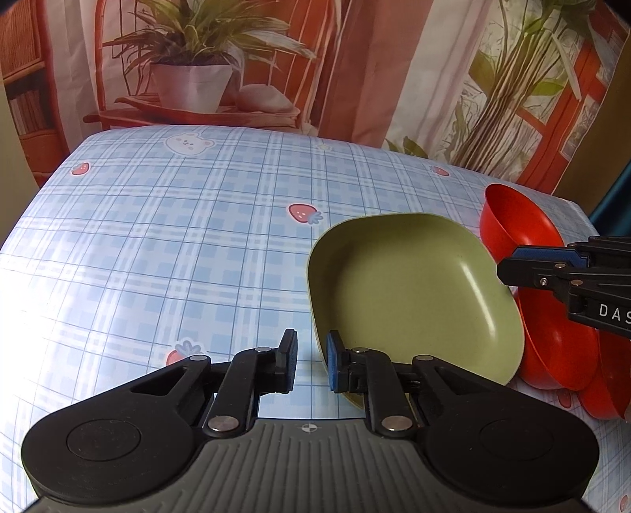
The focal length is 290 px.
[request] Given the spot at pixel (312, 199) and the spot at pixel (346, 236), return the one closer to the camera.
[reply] The spot at pixel (346, 236)
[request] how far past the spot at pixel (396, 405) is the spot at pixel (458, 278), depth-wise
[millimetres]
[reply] Roughly 150 mm
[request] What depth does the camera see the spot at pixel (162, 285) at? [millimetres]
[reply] Roughly 199 mm
